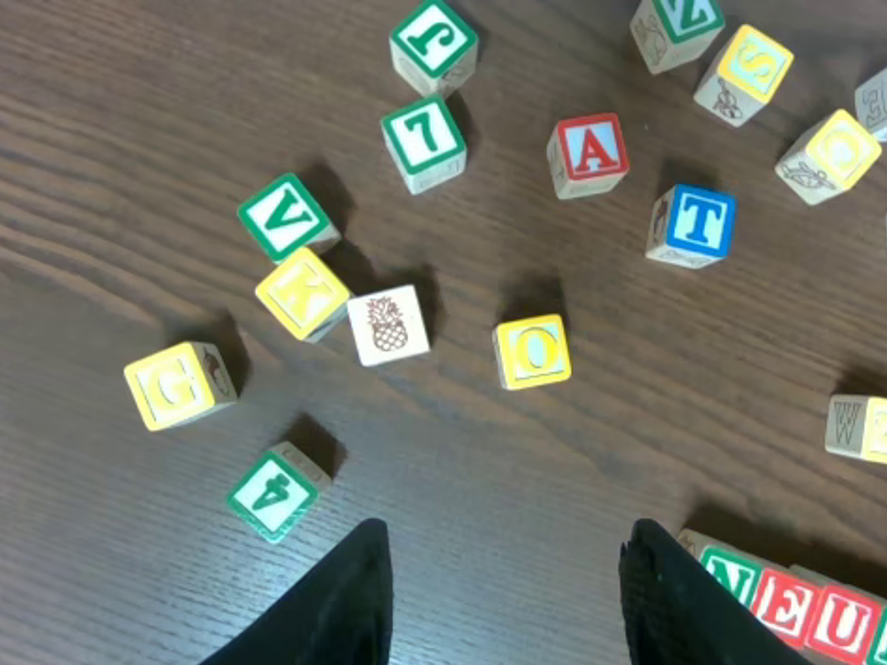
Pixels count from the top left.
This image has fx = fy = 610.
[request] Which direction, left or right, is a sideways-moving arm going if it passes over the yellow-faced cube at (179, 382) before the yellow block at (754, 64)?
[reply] right
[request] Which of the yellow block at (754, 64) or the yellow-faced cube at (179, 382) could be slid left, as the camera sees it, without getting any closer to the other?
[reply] the yellow-faced cube
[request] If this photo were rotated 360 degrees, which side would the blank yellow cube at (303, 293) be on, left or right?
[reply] left
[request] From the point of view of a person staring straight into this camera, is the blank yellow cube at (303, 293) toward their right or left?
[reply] right
